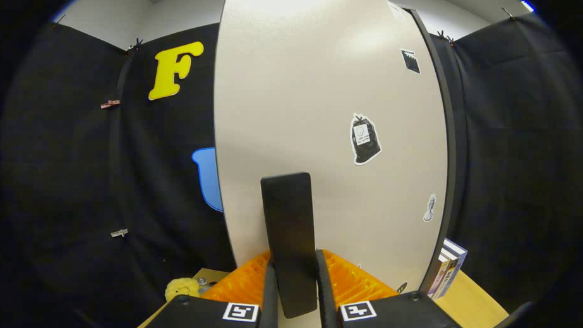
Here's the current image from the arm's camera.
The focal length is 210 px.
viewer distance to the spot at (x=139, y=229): 29.3 inches
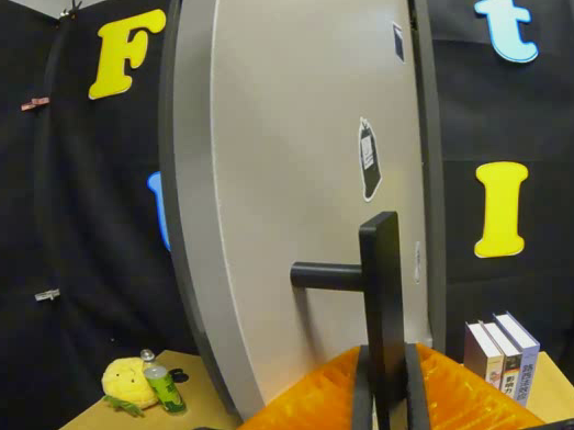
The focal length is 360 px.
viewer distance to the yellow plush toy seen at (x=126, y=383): 28.7 inches
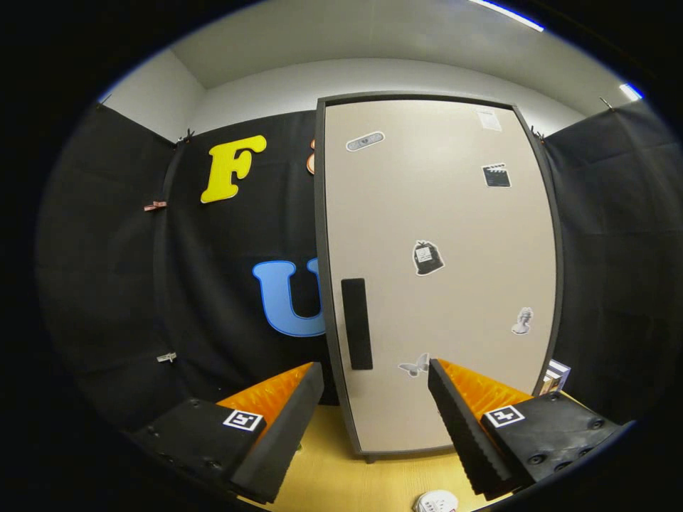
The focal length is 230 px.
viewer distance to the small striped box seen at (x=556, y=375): 12.7 inches
